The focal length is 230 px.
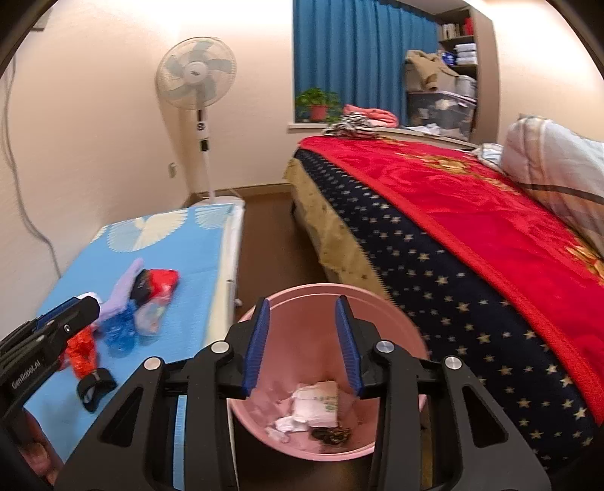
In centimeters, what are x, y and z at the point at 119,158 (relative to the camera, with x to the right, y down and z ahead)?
(-69.7, -34.3, 63.7)

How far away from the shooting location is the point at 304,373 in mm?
443

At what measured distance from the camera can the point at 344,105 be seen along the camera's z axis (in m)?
1.90

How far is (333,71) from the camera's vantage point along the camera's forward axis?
174.0 centimetres

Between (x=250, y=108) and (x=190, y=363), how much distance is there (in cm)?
159.8

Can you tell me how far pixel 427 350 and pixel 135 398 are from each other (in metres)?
0.30

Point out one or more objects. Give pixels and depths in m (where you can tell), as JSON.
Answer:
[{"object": "pink bin", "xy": [302, 340], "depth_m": 0.388}, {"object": "dark scrap", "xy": [330, 434], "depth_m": 0.341}, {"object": "black strap", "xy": [94, 389]}, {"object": "standing fan", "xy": [196, 76], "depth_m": 0.856}, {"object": "bed", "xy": [434, 264], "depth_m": 0.231}]

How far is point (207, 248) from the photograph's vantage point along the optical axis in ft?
1.39

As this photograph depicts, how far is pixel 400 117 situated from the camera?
2.05 metres

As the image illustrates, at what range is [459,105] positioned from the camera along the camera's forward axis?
1.48 metres

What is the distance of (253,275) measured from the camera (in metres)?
0.95

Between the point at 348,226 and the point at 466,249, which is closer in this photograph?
the point at 466,249

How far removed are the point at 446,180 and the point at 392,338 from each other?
31.9 cm

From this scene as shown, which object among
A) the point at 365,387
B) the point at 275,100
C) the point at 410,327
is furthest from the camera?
the point at 275,100

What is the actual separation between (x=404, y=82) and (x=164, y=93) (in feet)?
7.35

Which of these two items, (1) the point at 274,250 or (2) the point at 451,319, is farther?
(1) the point at 274,250

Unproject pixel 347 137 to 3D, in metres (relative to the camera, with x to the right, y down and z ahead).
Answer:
(0.192, -0.467, 0.891)

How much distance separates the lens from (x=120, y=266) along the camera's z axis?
39.0 centimetres
